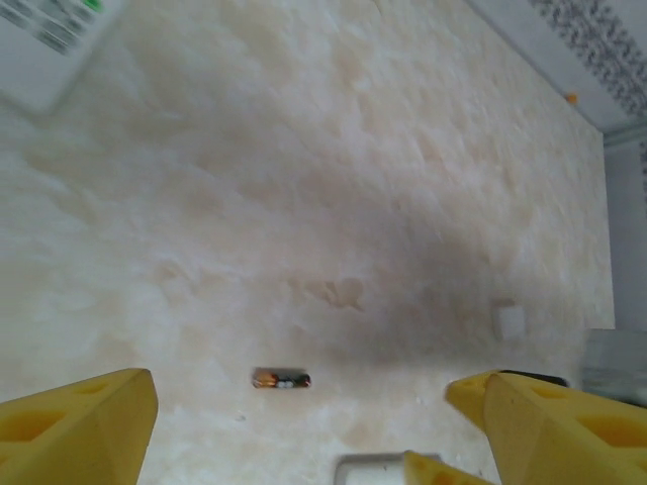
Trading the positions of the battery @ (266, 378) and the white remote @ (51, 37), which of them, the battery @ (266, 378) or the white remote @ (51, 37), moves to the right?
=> The white remote.
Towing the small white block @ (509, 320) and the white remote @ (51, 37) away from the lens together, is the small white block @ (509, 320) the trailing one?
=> No.
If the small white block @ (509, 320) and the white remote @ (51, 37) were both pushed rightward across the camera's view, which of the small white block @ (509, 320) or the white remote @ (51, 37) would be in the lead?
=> The small white block.
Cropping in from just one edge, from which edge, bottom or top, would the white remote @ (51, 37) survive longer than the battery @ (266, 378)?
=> Bottom.
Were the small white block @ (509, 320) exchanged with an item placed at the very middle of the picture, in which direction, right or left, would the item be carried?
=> Right.
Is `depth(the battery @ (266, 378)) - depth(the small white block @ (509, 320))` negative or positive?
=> Negative.
